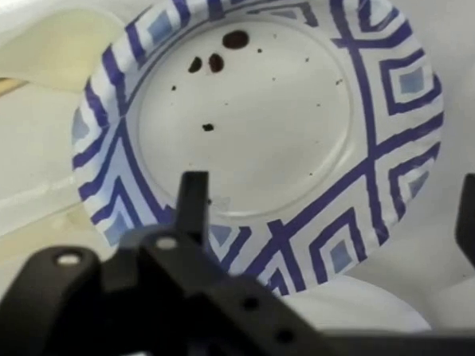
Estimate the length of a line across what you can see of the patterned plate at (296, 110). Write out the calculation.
Real size: about 14.3 cm
Opposite edges: (95, 73), (429, 171)
Size in the image = sqrt((429 - 95)^2 + (171 - 73)^2) = 348 px
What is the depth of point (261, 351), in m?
0.083
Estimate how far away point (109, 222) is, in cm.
23.8
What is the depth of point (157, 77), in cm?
24.6
